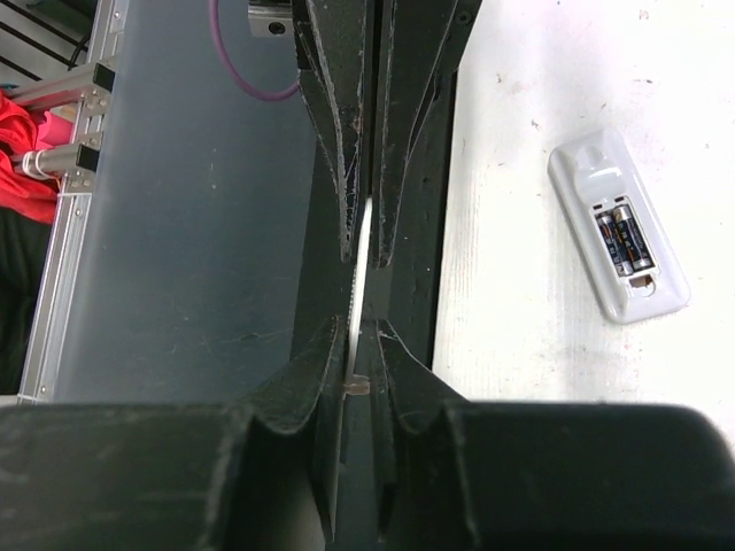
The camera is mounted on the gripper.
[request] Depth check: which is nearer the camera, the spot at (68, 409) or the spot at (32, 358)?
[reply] That's the spot at (68, 409).
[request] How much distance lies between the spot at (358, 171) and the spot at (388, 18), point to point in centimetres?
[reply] Approximately 3.9 cm.
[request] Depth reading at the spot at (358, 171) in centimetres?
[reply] About 12.9 cm.
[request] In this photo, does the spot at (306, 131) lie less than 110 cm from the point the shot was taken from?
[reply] Yes.
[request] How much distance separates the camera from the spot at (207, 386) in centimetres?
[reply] 46.0 cm, roughly.
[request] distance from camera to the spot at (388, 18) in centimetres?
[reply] Roughly 11.3 cm from the viewpoint.
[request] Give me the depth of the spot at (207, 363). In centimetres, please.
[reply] Roughly 46.5 cm.
